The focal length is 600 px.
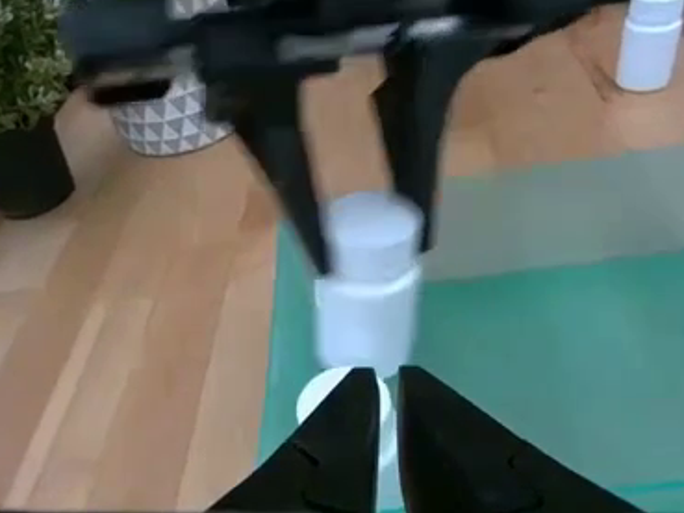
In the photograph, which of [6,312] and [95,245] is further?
[95,245]

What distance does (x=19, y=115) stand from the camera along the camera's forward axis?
1.346ft

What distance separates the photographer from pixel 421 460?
0.086 meters

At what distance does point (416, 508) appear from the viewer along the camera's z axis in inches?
3.63

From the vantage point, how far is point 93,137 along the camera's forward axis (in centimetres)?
59.6

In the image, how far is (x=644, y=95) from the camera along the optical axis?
497 mm

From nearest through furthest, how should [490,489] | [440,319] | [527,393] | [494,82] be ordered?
[490,489] < [527,393] < [440,319] < [494,82]

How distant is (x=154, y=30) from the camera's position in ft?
0.619

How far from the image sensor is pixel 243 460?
289 mm

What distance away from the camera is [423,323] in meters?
0.341

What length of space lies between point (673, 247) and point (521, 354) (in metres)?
0.121

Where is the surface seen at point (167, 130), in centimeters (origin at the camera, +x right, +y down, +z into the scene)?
(-15.2, -10.9, 52.6)

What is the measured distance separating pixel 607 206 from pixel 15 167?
1.390ft

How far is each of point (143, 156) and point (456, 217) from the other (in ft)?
1.091

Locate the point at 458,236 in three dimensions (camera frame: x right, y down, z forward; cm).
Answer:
(6.7, -1.1, 34.7)

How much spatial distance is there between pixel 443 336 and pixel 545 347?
0.176 ft

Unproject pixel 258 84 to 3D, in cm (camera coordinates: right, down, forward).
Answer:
(-2.8, -5.7, 20.1)

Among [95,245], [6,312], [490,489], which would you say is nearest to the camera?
[490,489]

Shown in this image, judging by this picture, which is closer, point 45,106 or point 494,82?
point 45,106

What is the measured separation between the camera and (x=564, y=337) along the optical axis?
317 mm

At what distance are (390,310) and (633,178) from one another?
0.595 ft

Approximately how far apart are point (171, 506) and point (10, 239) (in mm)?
309

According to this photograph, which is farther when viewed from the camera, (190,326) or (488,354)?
(190,326)
